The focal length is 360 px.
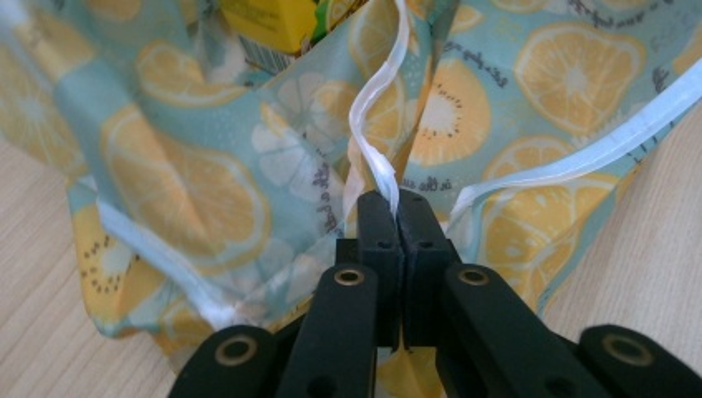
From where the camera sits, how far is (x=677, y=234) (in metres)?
0.144

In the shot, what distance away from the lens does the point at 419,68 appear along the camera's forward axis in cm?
15.3

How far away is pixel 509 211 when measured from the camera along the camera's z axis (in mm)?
111

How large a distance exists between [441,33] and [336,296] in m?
0.138

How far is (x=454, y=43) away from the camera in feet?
0.510

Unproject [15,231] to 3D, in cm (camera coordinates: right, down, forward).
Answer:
(-15.8, 1.5, 16.8)

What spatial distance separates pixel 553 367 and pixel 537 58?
13.9cm

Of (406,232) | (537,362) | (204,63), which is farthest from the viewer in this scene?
(204,63)

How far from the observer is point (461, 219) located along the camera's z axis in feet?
0.383

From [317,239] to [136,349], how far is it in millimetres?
90

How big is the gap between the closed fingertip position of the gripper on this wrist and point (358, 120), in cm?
3.9

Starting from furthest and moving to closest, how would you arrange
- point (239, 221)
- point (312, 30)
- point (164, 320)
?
point (312, 30) → point (239, 221) → point (164, 320)

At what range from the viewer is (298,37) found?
160 millimetres

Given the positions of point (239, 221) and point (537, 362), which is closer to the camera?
point (537, 362)

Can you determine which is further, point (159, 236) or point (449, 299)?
point (159, 236)

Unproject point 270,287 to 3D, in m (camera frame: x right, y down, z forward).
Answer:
(-0.026, 0.028, 0.116)

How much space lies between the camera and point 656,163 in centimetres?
15.6

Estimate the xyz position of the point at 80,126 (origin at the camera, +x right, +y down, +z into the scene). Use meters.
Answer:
(-0.105, -0.028, 0.139)

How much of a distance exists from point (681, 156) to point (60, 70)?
259 millimetres

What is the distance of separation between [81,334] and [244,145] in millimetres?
104

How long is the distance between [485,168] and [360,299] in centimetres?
8.6

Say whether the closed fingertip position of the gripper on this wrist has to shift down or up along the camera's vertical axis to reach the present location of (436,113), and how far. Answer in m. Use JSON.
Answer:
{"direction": "up", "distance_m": 0.042}

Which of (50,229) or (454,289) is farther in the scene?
(50,229)

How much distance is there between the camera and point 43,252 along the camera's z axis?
0.163 m

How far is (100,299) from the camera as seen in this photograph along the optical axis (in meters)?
0.117

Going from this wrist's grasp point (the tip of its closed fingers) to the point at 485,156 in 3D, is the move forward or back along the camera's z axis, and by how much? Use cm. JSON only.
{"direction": "forward", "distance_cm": 2.0}

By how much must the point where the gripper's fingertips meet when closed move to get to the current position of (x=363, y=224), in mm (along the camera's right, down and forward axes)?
(-7, -1, -23)
